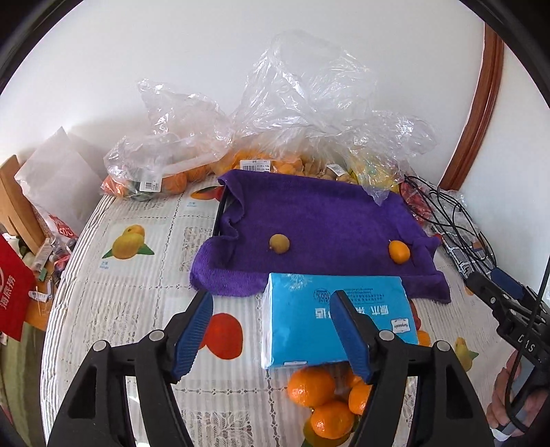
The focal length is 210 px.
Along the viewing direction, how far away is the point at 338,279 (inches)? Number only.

7.8

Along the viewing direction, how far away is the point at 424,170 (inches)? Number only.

20.5

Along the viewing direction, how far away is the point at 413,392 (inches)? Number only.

6.3

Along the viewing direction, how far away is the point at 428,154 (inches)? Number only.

18.8

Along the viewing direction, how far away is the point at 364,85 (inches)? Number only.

9.5

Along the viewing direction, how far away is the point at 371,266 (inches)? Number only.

11.1

